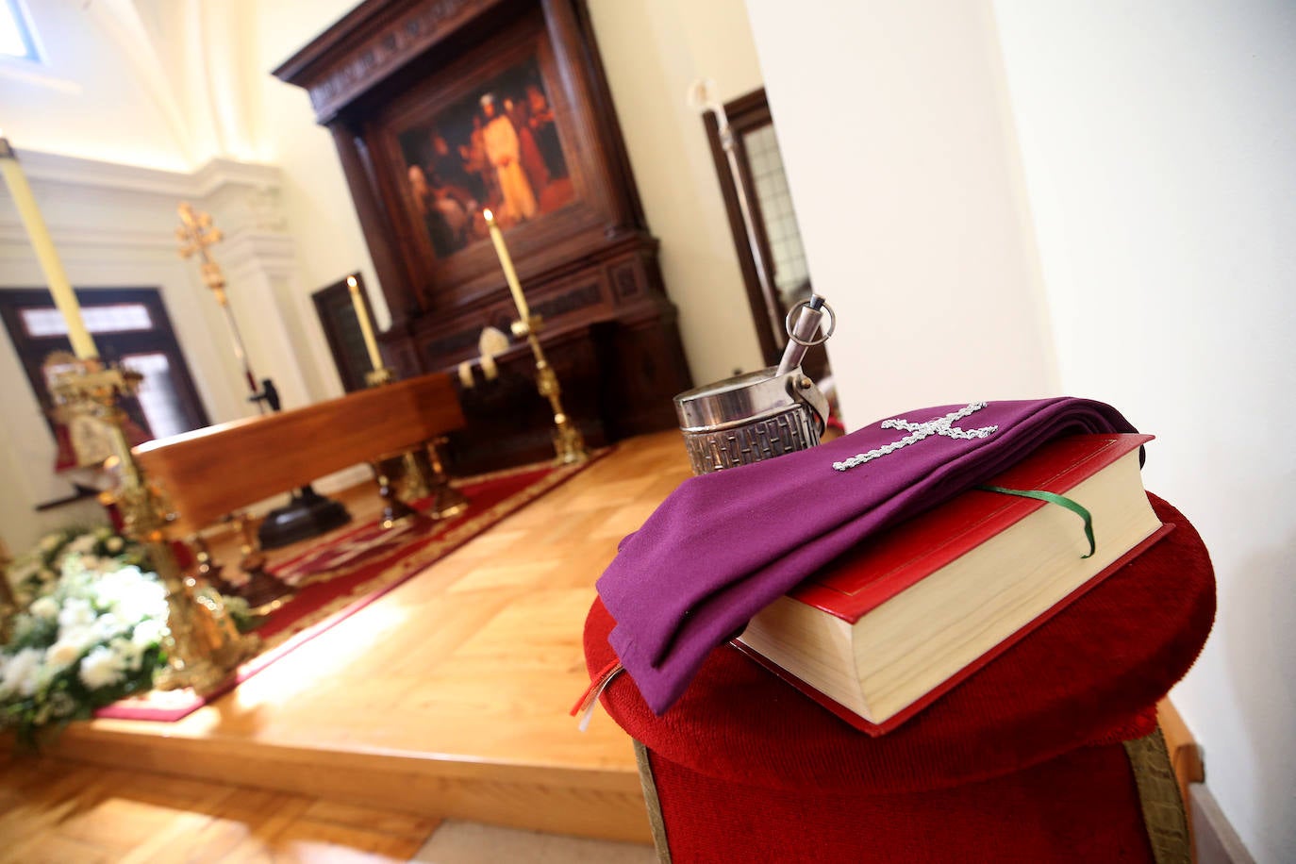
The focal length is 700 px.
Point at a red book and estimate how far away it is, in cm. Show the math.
Position in the image: (956, 582)
Opposite edges: (786, 679), (1151, 438)
Span in pixels = √((1151 − 786)² + (679 − 438)²) = 437 px
True span ≈ 26.8 cm
Distance = focal length × true span ÷ span in pixels = 700 × 26.8 ÷ 437 = 42.9 cm
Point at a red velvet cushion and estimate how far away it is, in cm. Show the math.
Position in the image: (969, 719)
Opposite edges: (652, 750), (1206, 631)
Span in pixels = √((1206 − 652)² + (750 − 631)²) = 567 px
True span ≈ 33.4 cm
Distance = focal length × true span ÷ span in pixels = 700 × 33.4 ÷ 567 = 41.2 cm
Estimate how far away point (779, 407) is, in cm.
61.3
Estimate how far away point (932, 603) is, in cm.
41.3
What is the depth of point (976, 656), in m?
0.430
